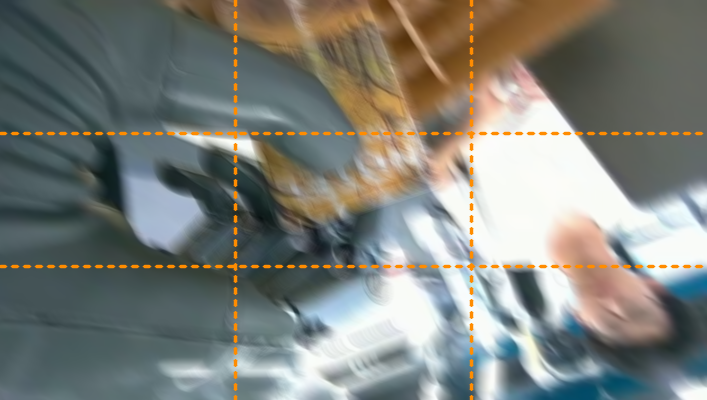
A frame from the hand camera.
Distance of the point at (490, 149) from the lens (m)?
Approx. 0.854 metres
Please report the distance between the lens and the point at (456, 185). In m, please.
Approx. 0.973 metres
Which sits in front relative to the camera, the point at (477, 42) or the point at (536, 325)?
The point at (477, 42)
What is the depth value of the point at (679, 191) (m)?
Approx. 0.168 metres
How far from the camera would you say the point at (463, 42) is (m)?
Approx. 0.193 metres
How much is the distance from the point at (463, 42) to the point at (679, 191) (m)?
Approx. 0.125 metres
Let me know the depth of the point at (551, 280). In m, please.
Approx. 1.728 metres
